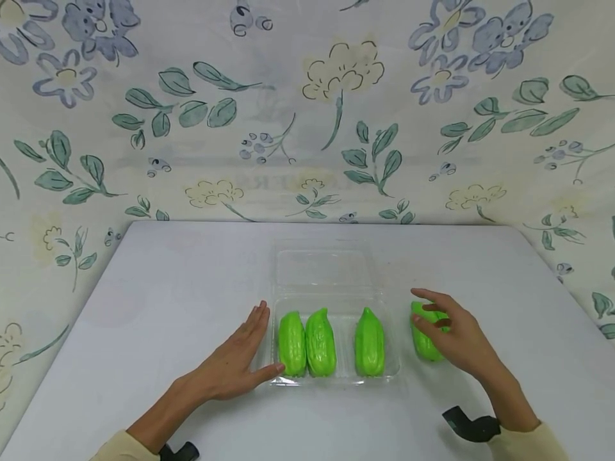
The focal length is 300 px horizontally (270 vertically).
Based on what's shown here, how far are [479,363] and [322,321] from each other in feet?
0.78

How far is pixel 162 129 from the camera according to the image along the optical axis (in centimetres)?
55.7

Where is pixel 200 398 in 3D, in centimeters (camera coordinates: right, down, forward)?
(-14.0, 24.5, 39.4)

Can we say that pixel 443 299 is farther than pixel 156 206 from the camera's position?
No

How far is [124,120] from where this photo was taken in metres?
0.54

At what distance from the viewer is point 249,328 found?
1.626 feet

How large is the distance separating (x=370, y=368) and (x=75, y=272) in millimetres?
568

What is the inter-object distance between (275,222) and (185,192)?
0.23 metres

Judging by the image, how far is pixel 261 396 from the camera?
47.7 cm

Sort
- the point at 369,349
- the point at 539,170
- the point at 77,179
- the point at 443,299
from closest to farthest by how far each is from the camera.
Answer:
the point at 443,299 < the point at 369,349 < the point at 77,179 < the point at 539,170

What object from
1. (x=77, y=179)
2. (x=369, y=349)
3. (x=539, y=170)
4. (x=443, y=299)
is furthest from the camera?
(x=539, y=170)

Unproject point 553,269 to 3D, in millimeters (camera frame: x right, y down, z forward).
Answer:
(539, 94, 690)

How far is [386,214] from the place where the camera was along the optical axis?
2.545 ft

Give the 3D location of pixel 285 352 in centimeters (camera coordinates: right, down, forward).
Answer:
(-3.6, 21.7, 48.4)

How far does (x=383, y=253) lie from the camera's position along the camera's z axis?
0.72 metres

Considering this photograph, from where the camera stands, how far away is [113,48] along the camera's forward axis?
451 mm

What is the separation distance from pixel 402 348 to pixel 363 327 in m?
0.08

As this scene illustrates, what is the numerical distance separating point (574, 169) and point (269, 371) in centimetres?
71.2

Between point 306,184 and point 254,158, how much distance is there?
0.13 m

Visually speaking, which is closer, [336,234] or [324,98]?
[324,98]

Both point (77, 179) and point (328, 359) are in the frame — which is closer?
point (328, 359)

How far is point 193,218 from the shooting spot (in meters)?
0.75

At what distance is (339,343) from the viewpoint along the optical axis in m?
0.54
